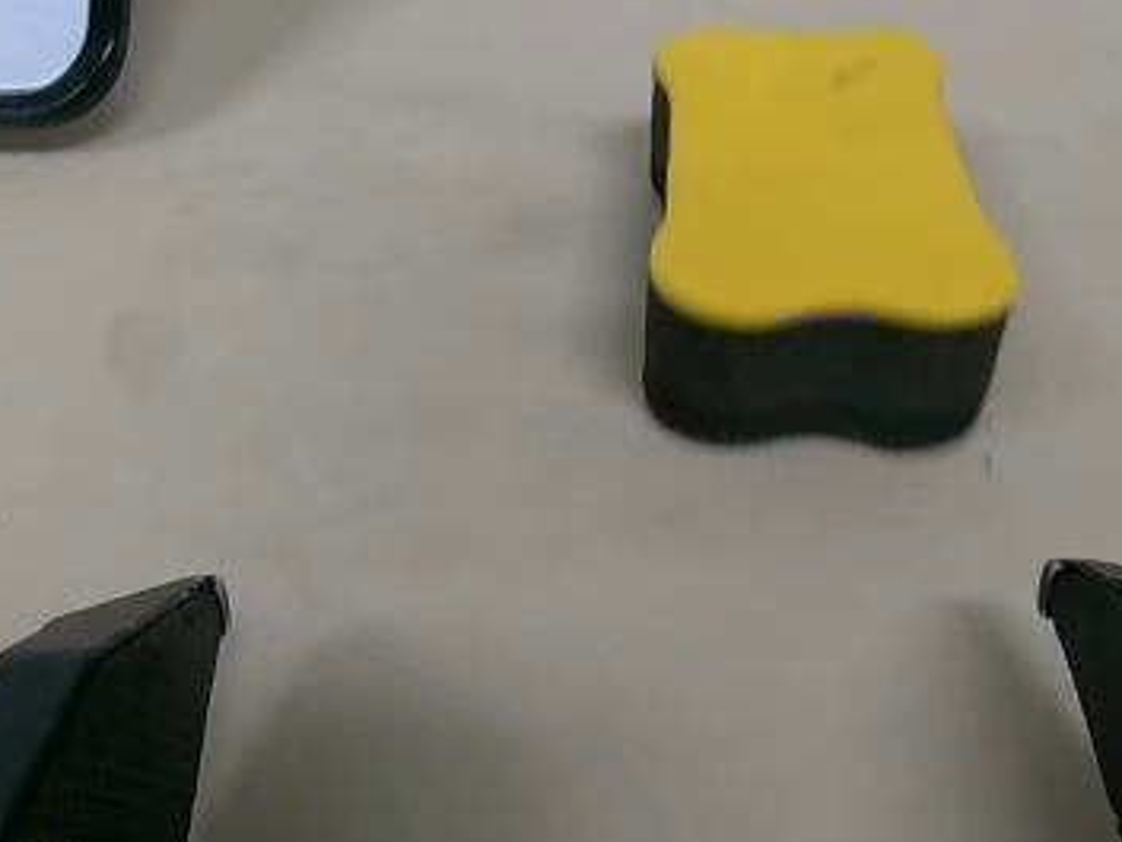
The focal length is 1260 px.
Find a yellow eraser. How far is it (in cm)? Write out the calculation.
Pixel: (827, 262)
Endpoints: (659, 232), (999, 241)
Size in pixels = √((999 - 659)² + (241 - 232)²) = 340 px
Actual size ≈ 3.3 cm
Distance = focal length · actual size / size in pixels = 1260 · 3.3 / 340 = 12.2 cm
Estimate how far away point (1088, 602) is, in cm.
9.1
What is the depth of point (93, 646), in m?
0.076
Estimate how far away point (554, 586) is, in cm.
11.9
